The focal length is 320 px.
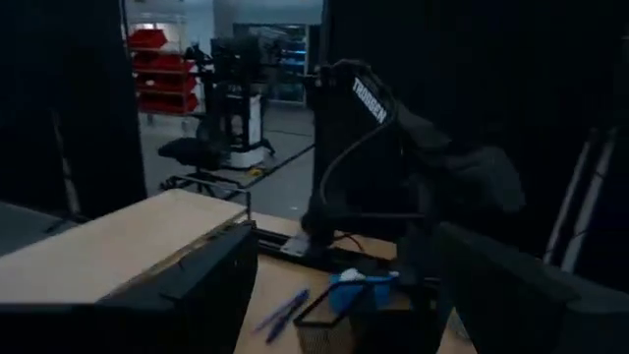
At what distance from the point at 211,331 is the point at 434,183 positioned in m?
0.372

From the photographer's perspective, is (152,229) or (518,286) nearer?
(518,286)

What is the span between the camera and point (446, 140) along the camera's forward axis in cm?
43.0

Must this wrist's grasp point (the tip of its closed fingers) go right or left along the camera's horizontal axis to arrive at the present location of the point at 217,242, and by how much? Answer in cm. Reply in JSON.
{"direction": "left", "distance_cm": 3.7}

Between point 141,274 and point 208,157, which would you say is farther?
point 208,157

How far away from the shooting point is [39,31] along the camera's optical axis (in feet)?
5.772

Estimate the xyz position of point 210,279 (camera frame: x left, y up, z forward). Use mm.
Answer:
(23, -21, 68)

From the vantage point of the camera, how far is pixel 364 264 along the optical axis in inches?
27.04

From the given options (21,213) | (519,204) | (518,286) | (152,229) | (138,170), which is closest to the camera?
(518,286)

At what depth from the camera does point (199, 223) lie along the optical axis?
56.6cm

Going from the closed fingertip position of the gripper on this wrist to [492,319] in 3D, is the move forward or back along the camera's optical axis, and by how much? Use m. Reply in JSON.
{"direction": "back", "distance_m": 0.032}

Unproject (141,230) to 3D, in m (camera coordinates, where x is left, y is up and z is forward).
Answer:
(0.297, -0.085, 0.534)

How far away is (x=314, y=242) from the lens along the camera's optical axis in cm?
74.1

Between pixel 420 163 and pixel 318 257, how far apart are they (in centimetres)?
37.0

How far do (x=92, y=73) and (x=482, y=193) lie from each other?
6.722 feet

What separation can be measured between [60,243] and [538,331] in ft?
2.006

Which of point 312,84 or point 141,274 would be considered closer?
point 141,274

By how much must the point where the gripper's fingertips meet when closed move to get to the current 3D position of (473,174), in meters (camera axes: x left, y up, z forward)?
(-0.166, 0.025, 0.246)

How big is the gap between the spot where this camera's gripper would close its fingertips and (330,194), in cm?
53.6

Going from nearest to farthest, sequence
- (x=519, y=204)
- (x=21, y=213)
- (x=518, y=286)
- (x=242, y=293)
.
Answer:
(x=518, y=286) < (x=242, y=293) < (x=519, y=204) < (x=21, y=213)

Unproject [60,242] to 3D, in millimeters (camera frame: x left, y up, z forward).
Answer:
(397, -96, 487)

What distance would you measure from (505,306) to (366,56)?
3.059 feet

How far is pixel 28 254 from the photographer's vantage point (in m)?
0.456

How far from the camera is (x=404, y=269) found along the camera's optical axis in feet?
1.316

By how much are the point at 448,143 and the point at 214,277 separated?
41.3cm

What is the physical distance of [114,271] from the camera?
0.426m

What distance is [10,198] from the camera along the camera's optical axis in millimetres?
2458
